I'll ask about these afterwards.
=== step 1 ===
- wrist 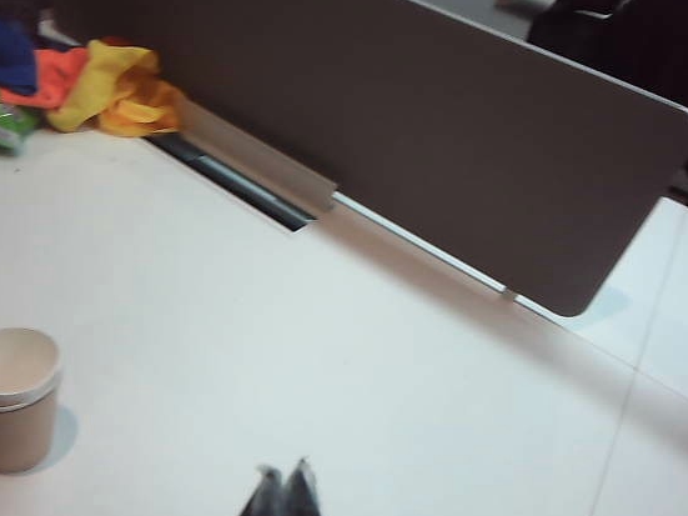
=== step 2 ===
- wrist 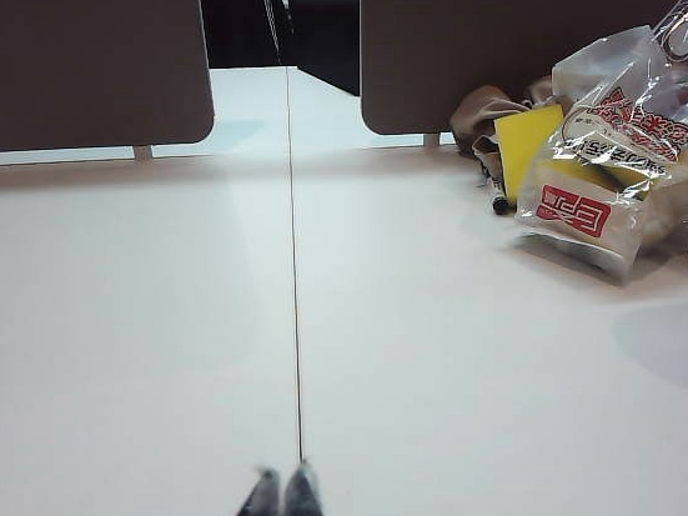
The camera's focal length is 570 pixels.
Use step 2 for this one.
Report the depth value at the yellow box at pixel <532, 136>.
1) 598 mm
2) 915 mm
1) 598 mm
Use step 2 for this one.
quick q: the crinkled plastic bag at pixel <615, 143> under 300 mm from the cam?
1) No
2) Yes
1) No
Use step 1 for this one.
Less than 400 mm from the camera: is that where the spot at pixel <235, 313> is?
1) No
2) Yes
1) No
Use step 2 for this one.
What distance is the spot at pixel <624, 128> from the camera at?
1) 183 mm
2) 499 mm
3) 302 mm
2) 499 mm
